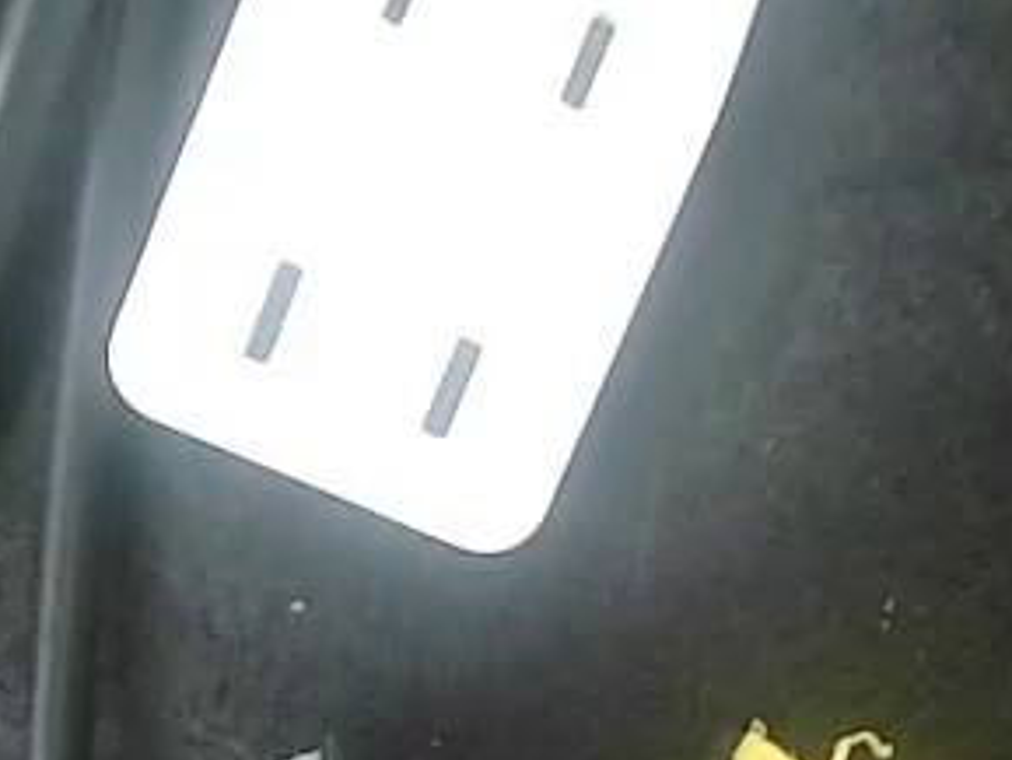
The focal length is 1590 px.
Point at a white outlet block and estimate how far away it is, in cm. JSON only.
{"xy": [456, 155], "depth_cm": 9.7}
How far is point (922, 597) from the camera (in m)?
0.127
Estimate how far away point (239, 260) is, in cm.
9.7
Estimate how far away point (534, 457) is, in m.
0.101
